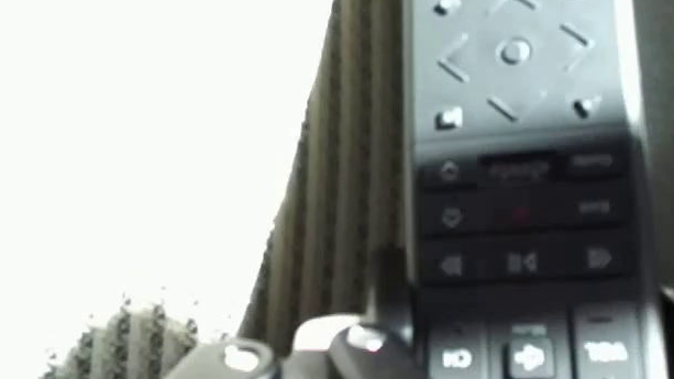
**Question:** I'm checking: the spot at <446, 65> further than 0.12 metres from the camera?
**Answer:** Yes.

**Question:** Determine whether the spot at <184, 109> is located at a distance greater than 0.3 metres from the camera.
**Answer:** No.

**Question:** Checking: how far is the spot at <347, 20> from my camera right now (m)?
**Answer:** 0.189 metres.

